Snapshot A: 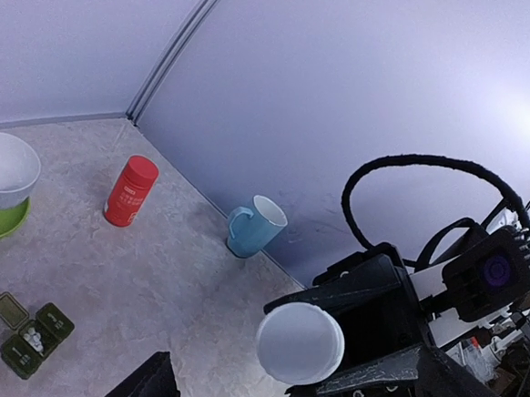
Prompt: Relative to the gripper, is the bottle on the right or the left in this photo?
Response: Left

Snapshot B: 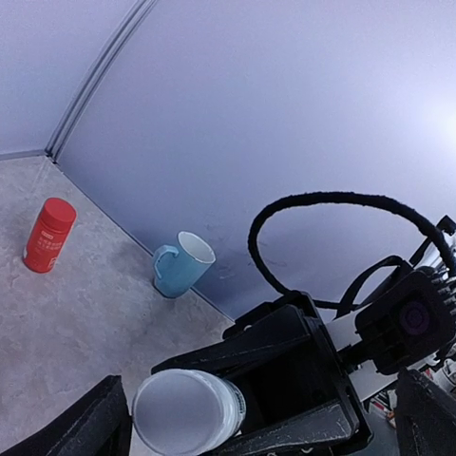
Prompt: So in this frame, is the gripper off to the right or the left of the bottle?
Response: Right

